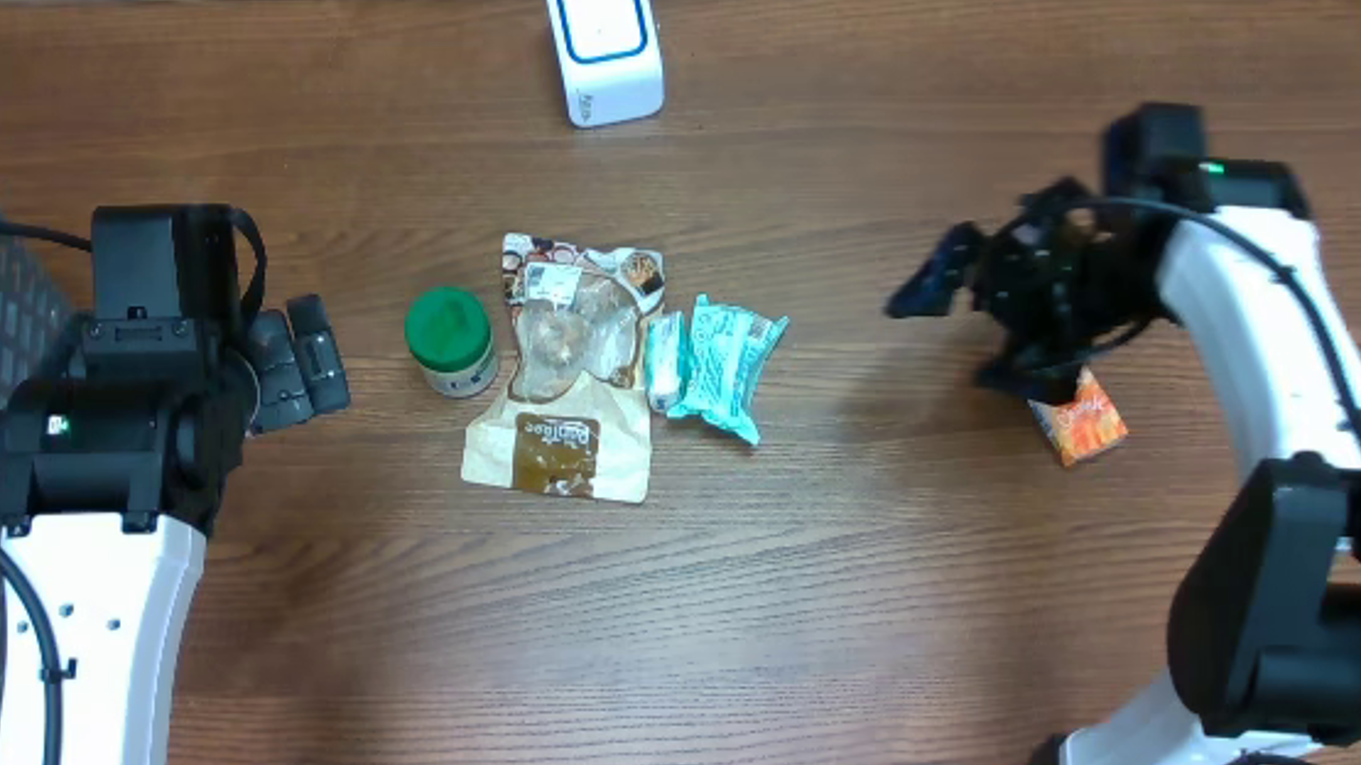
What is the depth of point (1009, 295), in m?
0.740
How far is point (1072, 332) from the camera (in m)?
0.723
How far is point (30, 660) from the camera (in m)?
0.411
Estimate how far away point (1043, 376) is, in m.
0.767
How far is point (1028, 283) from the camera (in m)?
0.737
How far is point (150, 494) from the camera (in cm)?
42.9
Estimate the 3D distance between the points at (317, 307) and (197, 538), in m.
0.220
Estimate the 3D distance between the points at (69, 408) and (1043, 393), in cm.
61.8
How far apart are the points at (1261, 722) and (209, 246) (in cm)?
50.9
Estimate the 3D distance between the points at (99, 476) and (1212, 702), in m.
0.468
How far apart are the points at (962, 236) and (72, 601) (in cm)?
57.9
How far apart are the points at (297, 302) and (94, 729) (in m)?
0.299
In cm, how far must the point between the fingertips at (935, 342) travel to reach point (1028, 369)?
8.7
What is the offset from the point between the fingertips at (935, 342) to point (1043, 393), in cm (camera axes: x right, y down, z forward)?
6.4, 3.8, -4.7
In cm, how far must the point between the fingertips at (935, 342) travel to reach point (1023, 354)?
9.2
